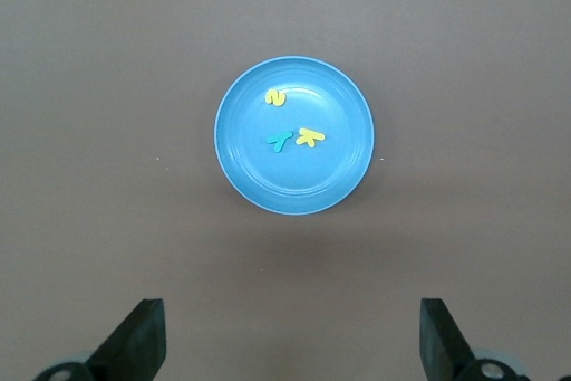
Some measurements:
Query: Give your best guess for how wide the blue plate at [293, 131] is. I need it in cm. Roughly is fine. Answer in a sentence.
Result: The breadth of the blue plate at [293, 131] is about 20 cm.
